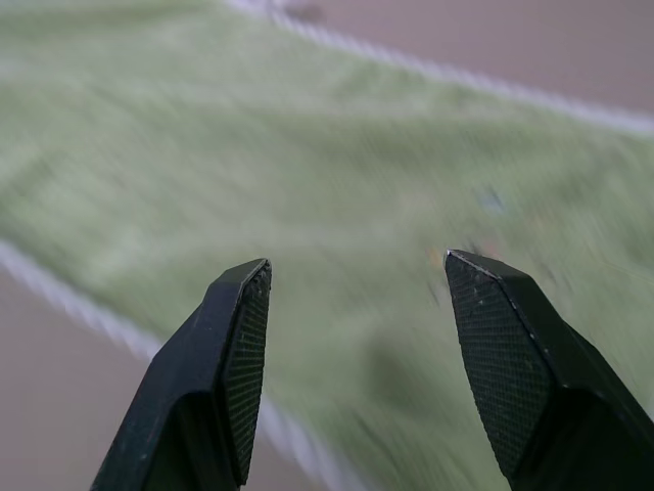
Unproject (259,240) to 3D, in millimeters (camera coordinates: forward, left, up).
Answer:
(157, 24, 2)

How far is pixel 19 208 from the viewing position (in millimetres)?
170

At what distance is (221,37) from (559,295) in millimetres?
226

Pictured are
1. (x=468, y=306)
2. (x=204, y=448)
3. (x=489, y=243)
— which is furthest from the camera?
(x=489, y=243)

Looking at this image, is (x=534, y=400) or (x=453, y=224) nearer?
(x=534, y=400)

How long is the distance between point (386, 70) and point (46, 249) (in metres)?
0.181

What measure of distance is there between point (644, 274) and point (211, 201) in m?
0.166

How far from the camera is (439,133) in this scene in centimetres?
18.5

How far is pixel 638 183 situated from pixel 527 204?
4.8cm

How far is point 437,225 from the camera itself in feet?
0.520

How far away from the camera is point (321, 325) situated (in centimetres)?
13.4

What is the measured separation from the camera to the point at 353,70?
0.215 m

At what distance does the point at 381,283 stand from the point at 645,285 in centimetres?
9.2

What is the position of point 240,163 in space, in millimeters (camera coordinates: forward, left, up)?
(182, 37, 37)

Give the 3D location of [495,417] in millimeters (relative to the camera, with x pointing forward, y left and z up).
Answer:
(75, -32, -32)

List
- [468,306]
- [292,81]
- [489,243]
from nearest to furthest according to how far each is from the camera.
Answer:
[468,306] < [489,243] < [292,81]

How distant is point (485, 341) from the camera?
79 mm

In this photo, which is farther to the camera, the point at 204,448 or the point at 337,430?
the point at 337,430

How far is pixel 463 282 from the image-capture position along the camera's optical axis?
92mm

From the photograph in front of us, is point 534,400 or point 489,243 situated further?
point 489,243

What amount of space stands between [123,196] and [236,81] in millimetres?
90

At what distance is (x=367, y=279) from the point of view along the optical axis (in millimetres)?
145

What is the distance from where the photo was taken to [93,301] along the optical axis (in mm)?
144
